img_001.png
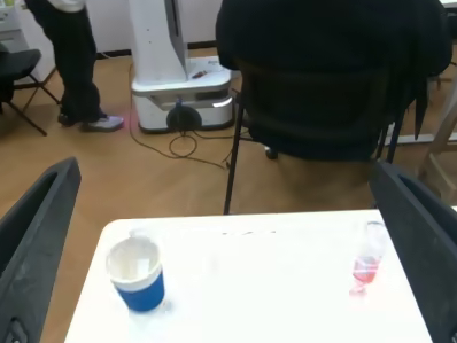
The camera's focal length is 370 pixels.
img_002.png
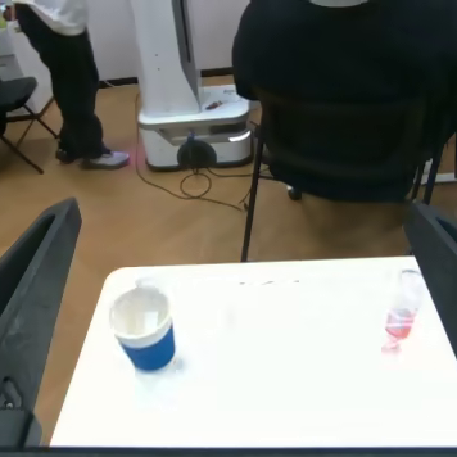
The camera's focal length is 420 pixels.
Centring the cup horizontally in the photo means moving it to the right.
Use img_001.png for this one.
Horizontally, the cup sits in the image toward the left.
